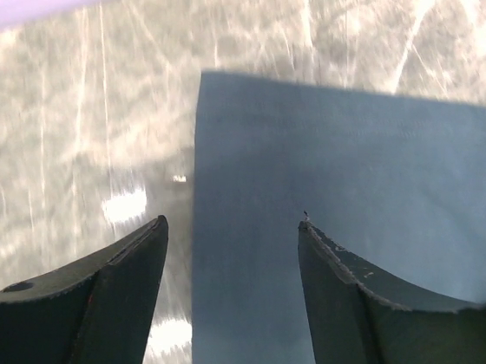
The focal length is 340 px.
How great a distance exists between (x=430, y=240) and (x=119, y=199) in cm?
16.8

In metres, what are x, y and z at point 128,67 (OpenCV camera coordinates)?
(-0.055, -0.056, 0.165)

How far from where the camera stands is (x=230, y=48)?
169 mm

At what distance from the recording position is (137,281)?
11.1 cm

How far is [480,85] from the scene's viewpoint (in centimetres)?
18.3

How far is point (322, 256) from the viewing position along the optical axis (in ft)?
0.34

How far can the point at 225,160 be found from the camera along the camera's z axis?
0.566ft

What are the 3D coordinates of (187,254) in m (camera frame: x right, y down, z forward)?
(-0.028, 0.037, 0.174)

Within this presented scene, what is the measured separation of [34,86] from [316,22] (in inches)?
5.56

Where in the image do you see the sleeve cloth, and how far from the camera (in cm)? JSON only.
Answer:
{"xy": [360, 185], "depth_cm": 18.0}

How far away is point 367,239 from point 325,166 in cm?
4.6

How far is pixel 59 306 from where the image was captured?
66 mm

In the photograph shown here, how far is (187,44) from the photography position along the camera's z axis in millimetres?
167

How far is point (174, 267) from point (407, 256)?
12.7 cm

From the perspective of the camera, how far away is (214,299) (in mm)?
177
